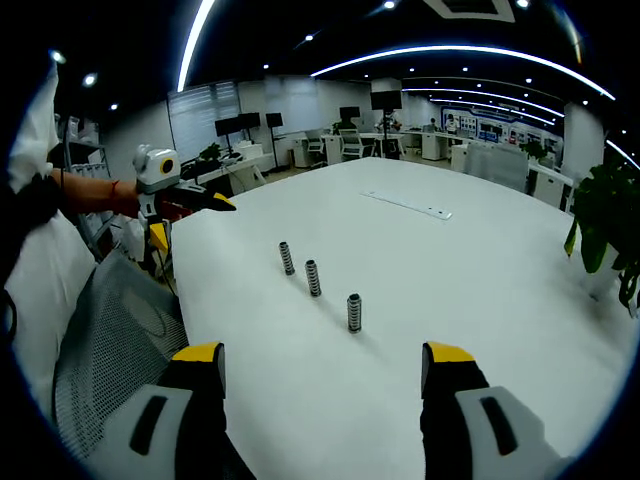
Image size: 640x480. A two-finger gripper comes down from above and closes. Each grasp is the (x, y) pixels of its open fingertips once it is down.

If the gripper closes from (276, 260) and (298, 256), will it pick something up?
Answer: Yes

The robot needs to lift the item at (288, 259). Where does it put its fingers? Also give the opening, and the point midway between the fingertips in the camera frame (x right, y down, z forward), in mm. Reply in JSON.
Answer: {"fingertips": [[276, 257], [297, 262]], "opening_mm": 43, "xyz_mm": [-62, 20, 344]}

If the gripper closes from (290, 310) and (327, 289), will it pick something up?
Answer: No

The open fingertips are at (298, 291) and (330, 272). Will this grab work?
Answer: Yes

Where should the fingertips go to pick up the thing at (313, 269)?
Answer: [[307, 292], [319, 268]]

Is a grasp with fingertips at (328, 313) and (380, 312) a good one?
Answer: Yes

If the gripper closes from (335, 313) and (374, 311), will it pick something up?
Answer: Yes

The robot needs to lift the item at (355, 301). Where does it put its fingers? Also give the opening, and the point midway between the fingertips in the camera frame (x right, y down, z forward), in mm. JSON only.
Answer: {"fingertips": [[333, 308], [377, 321]], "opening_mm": 55, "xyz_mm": [35, 78, 234]}

